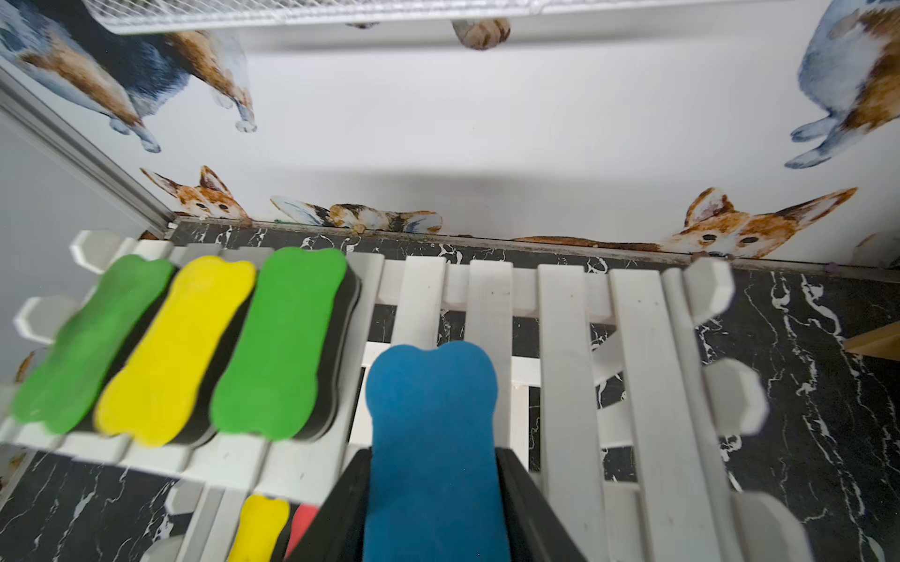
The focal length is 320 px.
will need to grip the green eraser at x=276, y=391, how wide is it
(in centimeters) ~4.0 cm
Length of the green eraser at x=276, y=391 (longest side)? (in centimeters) ~7.0 cm
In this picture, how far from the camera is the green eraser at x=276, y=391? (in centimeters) ~11.2 cm
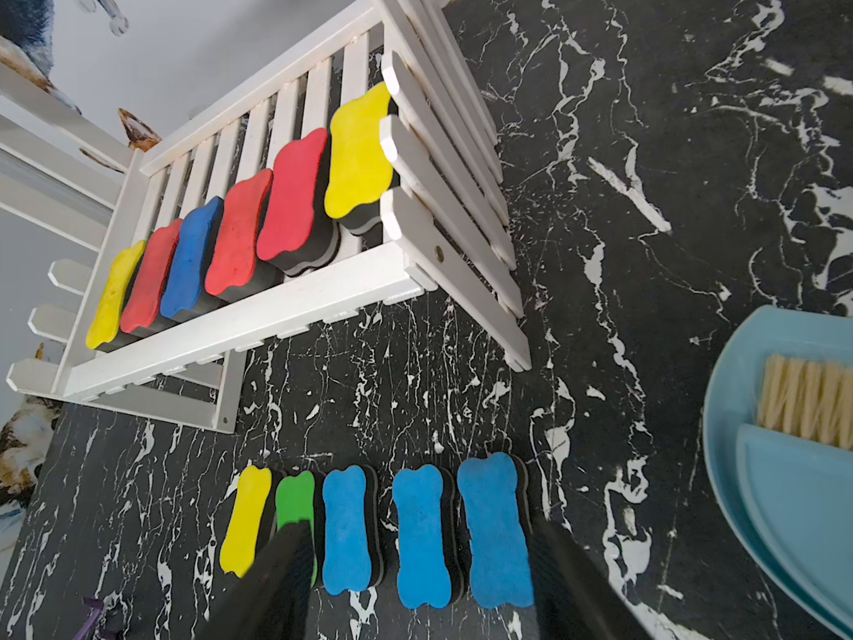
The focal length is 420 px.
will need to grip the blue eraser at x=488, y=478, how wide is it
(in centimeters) ~3.0 cm
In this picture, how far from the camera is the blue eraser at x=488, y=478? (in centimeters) ~24.7 cm
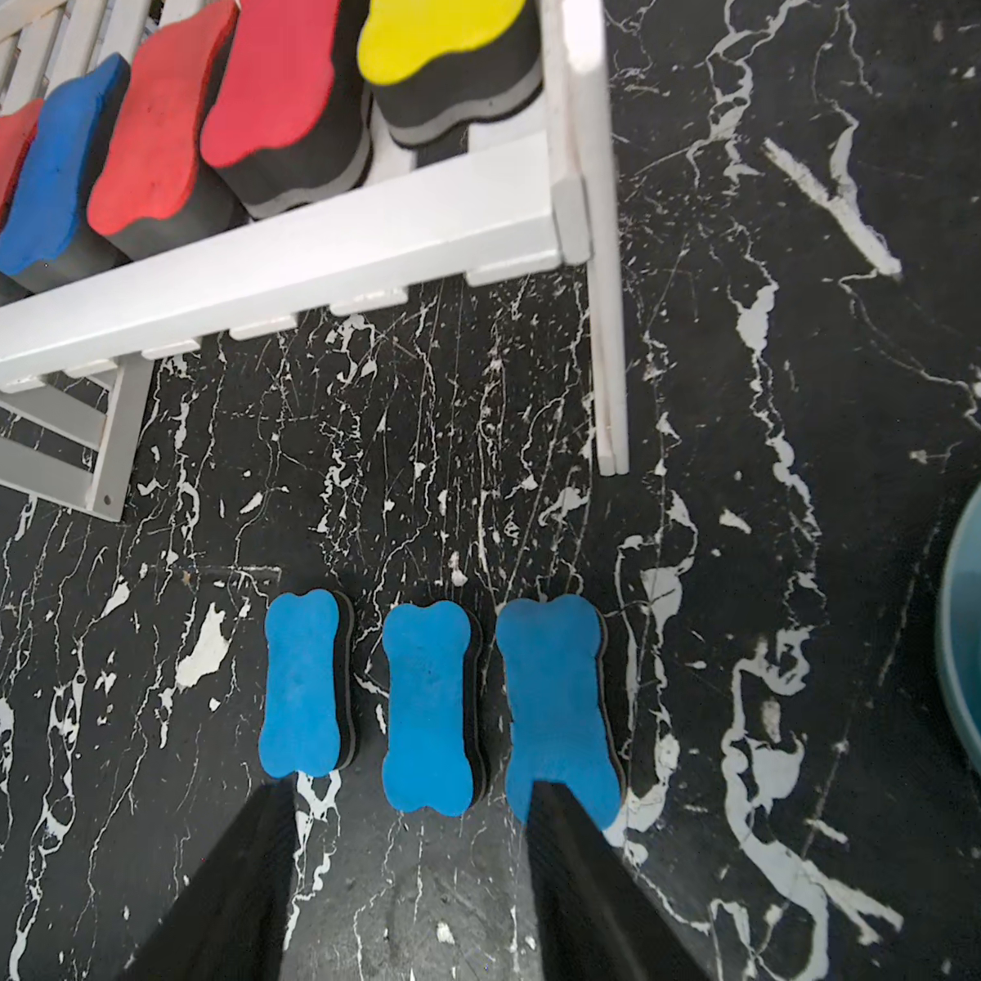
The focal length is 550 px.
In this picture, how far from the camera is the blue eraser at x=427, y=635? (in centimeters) ~21.8 cm
